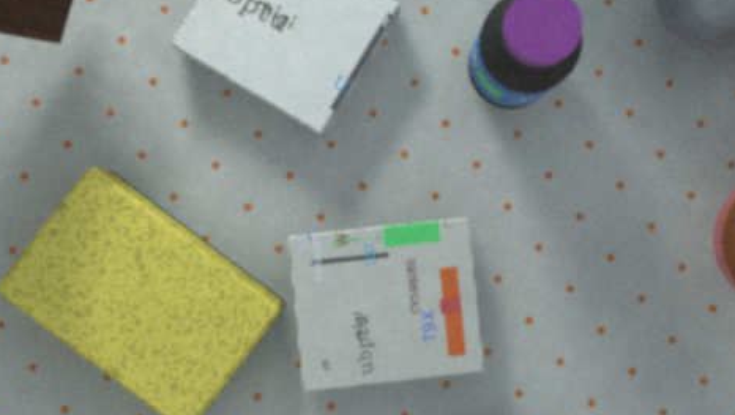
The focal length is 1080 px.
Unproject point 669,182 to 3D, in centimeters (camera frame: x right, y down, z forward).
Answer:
(15.2, -1.3, 53.5)

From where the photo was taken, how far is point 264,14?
51.4 cm

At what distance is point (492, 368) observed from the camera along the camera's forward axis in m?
0.538

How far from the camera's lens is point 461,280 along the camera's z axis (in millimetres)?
510

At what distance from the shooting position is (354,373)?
511 millimetres

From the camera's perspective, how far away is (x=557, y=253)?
1.762 ft

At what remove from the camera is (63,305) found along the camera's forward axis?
0.512 meters

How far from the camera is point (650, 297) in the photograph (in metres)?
0.536

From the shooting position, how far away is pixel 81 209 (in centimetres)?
51.2

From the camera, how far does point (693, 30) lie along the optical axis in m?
0.492
